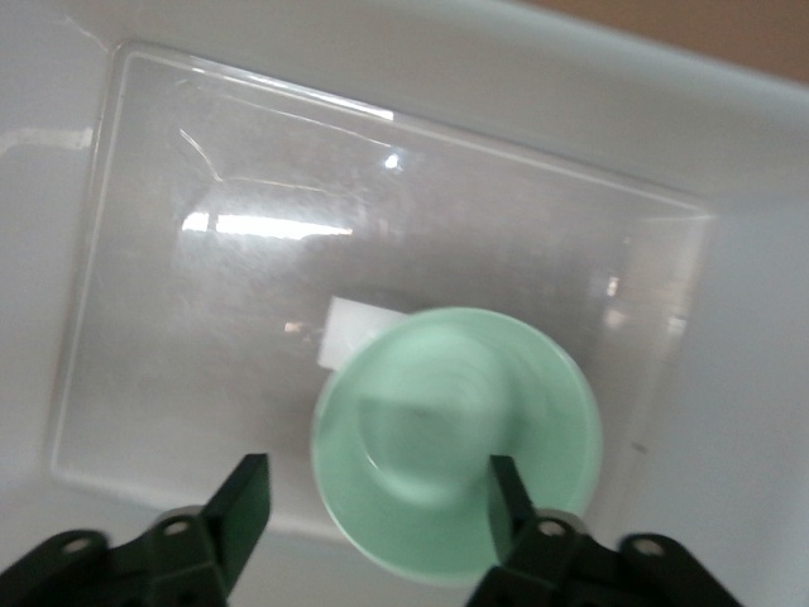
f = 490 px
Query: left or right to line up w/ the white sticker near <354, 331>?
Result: left
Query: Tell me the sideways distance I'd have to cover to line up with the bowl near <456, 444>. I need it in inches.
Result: right by 1.4
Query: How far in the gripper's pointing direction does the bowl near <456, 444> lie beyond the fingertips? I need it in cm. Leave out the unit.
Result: 9.1
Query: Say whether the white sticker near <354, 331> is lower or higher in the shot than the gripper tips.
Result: higher
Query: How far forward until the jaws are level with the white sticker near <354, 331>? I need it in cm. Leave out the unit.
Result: 8.8
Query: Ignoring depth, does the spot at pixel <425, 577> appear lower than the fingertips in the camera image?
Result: yes
